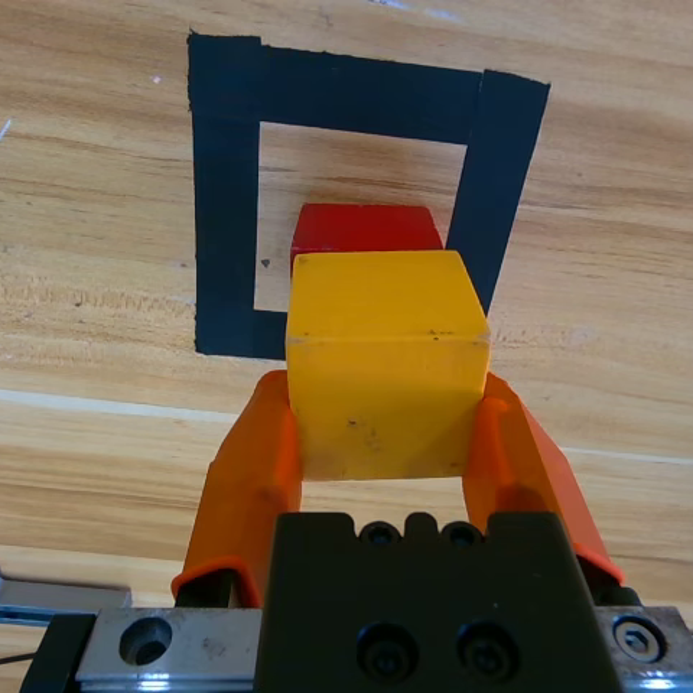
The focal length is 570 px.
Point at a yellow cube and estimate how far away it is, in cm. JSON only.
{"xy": [387, 332], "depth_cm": 11.6}
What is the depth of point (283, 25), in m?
0.153
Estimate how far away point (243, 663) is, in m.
0.073
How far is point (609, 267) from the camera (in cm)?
19.0
